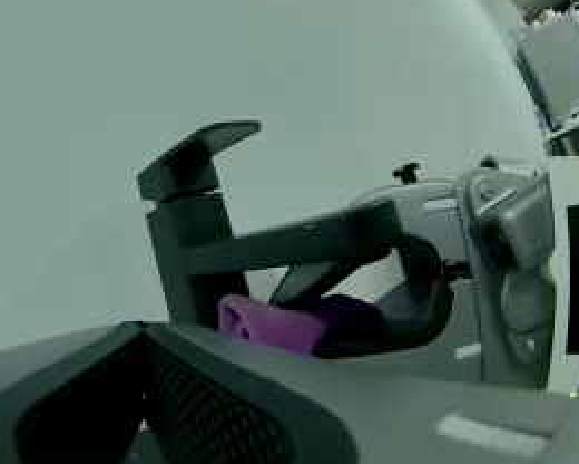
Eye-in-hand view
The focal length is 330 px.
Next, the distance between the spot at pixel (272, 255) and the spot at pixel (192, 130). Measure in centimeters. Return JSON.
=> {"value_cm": 18.5}
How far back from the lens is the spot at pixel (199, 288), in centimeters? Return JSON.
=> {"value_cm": 19.6}
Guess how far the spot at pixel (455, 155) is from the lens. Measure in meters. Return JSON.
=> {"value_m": 0.702}
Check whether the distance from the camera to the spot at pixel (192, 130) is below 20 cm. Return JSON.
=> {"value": false}
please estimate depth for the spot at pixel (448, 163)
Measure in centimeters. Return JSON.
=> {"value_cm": 66.5}
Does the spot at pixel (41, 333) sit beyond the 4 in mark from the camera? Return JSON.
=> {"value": true}
